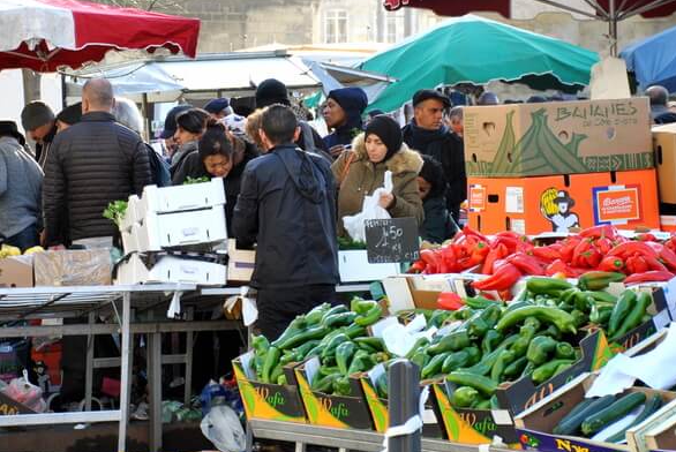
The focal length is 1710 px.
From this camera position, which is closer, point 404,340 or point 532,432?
point 532,432

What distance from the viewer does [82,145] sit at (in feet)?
35.5

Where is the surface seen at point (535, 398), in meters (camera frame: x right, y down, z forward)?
(0.62, 0.54, 5.39)

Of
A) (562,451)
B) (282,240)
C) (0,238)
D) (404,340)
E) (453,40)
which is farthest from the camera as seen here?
(453,40)

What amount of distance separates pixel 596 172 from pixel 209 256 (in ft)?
7.53

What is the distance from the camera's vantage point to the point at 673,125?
33.6ft

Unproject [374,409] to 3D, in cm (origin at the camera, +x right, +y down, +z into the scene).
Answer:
(12, 62, 574)

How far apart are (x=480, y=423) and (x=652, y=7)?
783 centimetres

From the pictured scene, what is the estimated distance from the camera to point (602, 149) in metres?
9.85

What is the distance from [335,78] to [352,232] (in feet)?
36.0

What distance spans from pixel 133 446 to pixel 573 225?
297 cm

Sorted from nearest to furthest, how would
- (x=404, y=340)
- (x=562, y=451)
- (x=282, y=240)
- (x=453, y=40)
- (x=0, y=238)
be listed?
(x=562, y=451)
(x=404, y=340)
(x=282, y=240)
(x=0, y=238)
(x=453, y=40)

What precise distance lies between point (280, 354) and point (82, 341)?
478 cm

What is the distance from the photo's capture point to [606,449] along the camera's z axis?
16.2 feet

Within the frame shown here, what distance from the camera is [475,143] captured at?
10094 mm

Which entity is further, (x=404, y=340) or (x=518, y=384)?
(x=404, y=340)

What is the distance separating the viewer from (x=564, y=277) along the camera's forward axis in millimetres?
6884

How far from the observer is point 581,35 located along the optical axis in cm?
2769

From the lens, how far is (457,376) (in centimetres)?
556

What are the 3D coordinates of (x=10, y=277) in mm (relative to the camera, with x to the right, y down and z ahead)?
(-1865, 293, 9677)

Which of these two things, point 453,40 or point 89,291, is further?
point 453,40

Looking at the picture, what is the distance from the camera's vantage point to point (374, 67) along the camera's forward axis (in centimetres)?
1920

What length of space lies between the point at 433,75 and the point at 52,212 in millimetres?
7938
